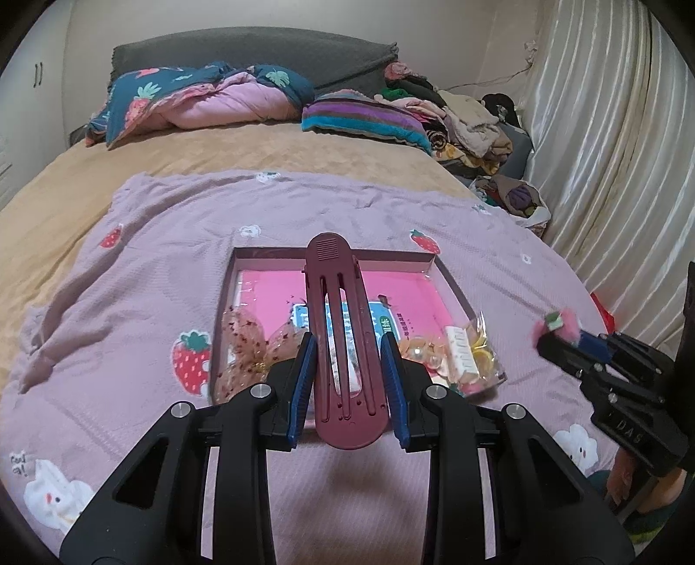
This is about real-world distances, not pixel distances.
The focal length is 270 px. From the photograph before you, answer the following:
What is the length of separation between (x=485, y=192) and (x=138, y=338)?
173.1 centimetres

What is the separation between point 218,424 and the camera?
0.216ft

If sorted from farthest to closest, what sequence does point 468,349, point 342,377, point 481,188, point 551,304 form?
point 481,188 > point 551,304 > point 468,349 > point 342,377

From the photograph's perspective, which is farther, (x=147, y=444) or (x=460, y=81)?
(x=460, y=81)

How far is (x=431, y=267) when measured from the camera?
41.1 cm

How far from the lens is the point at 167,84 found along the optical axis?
2.265 ft

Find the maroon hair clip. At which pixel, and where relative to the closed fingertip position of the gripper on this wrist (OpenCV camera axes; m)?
[345,343], offset (0.000, -0.005, -0.013)

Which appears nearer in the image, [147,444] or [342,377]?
[147,444]

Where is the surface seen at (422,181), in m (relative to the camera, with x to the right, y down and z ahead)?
(0.233, -0.292, 0.766)

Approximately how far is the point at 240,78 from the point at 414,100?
1028 mm

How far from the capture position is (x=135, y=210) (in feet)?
1.182

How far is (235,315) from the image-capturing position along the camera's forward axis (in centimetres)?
22.9

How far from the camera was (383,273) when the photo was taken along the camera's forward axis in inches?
15.68

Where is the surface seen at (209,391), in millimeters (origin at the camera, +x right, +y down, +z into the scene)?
(-113, 94, 184)

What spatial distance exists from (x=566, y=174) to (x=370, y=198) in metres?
1.560

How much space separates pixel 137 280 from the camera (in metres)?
0.265

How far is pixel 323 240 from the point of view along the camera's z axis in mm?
141

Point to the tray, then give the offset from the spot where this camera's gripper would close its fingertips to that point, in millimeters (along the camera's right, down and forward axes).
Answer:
(452,283), offset (151, -26, 234)

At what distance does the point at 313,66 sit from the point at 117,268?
1849 mm
